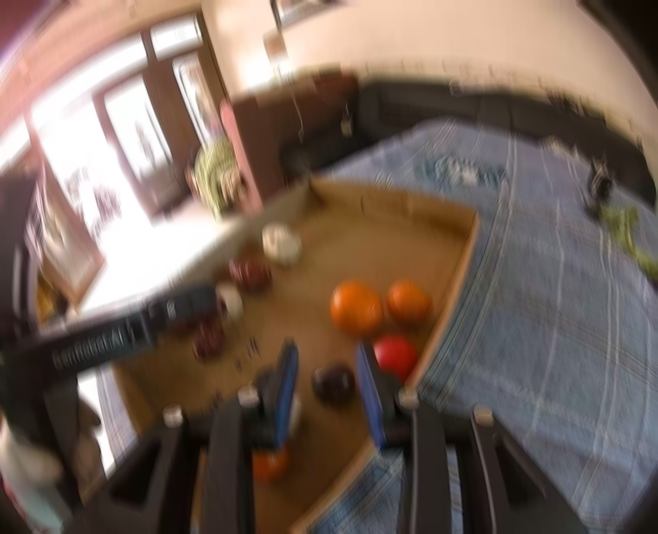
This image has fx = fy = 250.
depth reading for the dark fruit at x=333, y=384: 133 millimeters
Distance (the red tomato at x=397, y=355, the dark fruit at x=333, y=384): 39 millimeters
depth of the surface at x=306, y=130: 1324 millimeters
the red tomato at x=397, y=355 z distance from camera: 129 millimeters
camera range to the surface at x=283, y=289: 212 millimeters
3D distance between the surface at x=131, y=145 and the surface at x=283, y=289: 3211 millimeters
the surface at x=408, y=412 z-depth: 64 millimeters
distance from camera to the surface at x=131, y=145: 1935 millimeters
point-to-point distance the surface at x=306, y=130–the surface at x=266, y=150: 284 millimeters
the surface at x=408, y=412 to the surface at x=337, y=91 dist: 1760 millimeters
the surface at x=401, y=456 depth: 116 millimeters
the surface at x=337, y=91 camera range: 1280 millimeters
